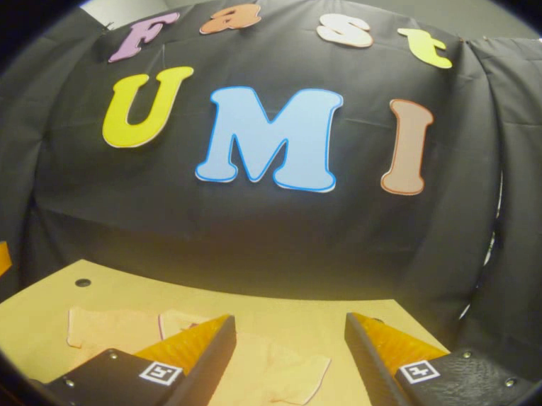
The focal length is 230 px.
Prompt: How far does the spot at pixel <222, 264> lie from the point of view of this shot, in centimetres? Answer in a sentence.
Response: The distance from the camera to the spot at pixel <222, 264> is 58.6 centimetres.

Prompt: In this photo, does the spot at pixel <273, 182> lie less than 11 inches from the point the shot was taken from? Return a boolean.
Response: false

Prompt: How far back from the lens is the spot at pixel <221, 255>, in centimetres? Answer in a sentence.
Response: In camera coordinates, the spot at pixel <221, 255> has a depth of 58.1 centimetres.

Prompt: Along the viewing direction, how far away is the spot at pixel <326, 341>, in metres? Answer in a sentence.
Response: In this image, the depth of the spot at pixel <326, 341> is roughly 0.402 metres.

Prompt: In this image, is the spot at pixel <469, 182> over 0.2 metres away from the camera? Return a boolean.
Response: true

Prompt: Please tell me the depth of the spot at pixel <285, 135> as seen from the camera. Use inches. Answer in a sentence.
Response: The spot at pixel <285, 135> appears at a camera distance of 20.9 inches.

